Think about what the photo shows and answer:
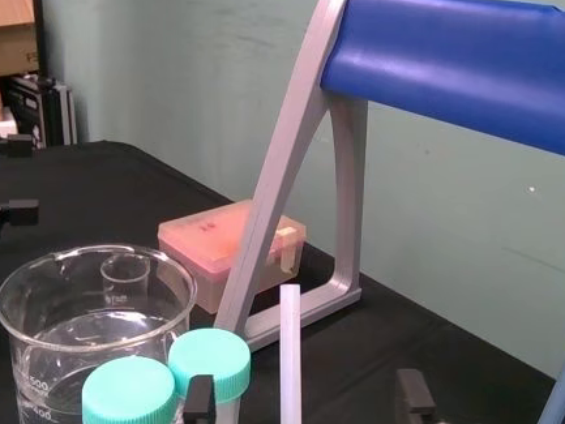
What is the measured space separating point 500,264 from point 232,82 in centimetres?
64.0

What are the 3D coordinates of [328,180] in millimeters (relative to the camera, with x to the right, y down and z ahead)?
(81, -56, 922)

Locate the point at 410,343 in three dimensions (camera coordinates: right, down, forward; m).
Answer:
(0.108, 0.112, 0.435)

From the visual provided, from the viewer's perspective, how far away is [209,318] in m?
0.435

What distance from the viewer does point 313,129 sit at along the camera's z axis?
35.4 centimetres

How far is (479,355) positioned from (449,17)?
279mm

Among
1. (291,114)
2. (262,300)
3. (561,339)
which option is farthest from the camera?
(561,339)

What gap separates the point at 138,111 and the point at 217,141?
14.46 inches

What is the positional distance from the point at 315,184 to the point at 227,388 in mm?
759

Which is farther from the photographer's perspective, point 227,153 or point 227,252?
point 227,153

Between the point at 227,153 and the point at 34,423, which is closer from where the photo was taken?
the point at 34,423

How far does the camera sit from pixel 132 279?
11.57 inches

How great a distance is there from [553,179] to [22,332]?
0.613 metres

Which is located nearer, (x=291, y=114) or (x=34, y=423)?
(x=34, y=423)

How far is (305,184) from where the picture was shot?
965 mm

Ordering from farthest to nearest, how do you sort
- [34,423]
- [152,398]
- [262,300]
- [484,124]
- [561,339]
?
1. [561,339]
2. [262,300]
3. [484,124]
4. [34,423]
5. [152,398]

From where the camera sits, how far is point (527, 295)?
69.5 centimetres

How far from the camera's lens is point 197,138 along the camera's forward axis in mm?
1214

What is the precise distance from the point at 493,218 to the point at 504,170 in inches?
2.72

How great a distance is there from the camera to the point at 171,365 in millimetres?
206

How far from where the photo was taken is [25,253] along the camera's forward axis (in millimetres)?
503

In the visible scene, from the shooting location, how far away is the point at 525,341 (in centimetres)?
71.0

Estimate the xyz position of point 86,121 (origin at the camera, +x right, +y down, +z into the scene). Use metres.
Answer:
(-0.650, -0.299, 1.692)
